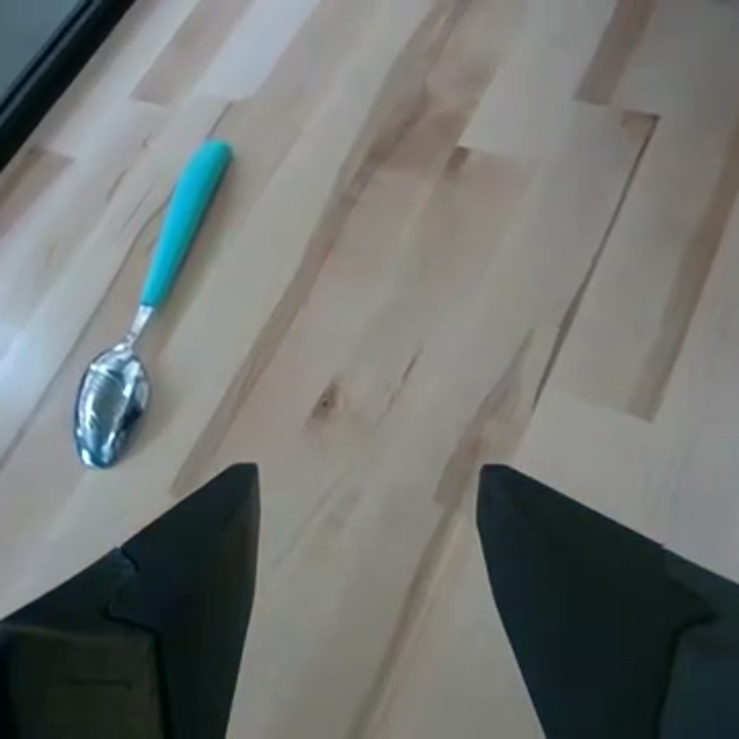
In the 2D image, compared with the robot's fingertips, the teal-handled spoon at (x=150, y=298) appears higher.
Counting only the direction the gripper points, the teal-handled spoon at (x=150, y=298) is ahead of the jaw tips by 237 mm.
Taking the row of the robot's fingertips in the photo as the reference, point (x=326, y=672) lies below it.
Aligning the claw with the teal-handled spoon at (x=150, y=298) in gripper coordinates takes 92 mm left and 24 mm down.
